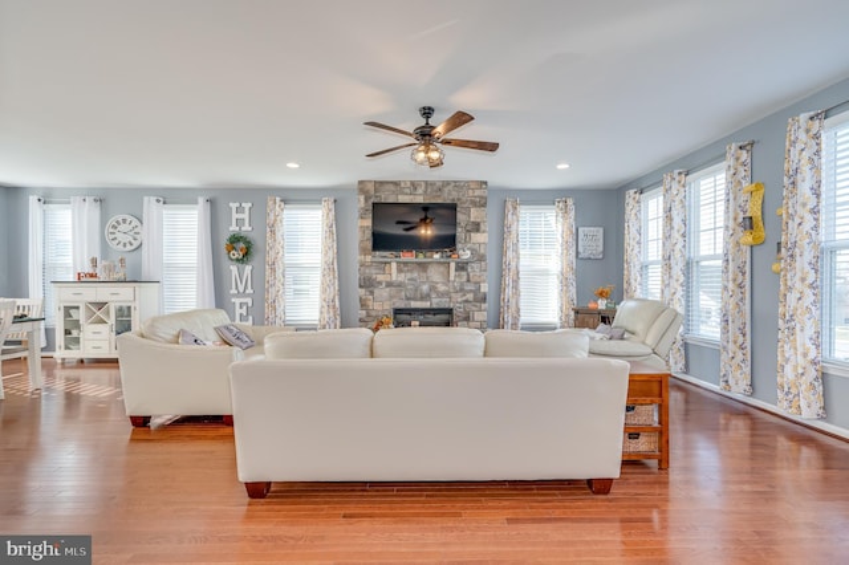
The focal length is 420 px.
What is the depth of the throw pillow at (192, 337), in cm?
380.4
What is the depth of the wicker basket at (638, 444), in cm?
271.1
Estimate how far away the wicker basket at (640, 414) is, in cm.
269.1
